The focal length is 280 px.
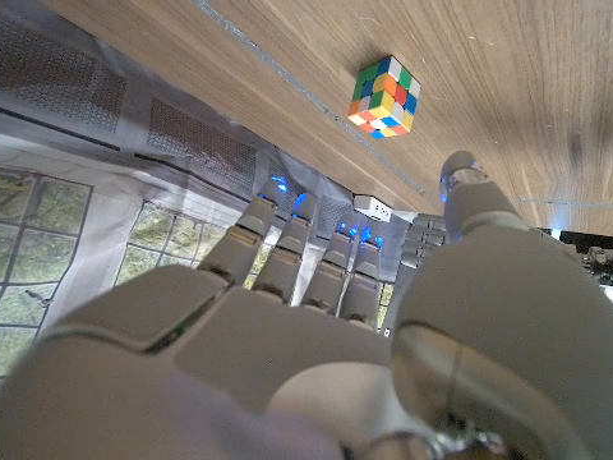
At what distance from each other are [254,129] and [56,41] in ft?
1.047

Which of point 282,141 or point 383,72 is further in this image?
point 282,141

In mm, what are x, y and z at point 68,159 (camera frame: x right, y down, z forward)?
(-343, -95, 462)

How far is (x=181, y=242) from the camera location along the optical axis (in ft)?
1.783

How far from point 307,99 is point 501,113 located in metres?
0.273

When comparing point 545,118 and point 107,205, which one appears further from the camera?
point 107,205

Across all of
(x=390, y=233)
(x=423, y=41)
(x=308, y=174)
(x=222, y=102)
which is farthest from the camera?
(x=390, y=233)

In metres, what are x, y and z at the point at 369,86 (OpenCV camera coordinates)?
(0.074, -0.150, 0.321)

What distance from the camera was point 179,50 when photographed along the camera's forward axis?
444 mm

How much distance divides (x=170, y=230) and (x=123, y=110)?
188 millimetres

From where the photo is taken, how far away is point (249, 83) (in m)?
0.471

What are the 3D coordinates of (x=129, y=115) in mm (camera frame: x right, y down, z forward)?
(-281, -170, 501)

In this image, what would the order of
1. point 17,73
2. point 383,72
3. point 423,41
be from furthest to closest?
point 17,73, point 383,72, point 423,41

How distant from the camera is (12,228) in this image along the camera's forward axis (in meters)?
0.406

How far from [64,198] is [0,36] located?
0.204 m

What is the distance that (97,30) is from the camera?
0.469 meters

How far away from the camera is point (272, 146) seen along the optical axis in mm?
720

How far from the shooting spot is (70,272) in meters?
0.449

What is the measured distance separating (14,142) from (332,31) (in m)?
0.443

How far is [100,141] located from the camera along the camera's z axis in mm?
481

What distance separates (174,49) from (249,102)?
13.1cm

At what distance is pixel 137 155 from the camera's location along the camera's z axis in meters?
0.511

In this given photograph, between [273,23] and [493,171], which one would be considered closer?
[273,23]
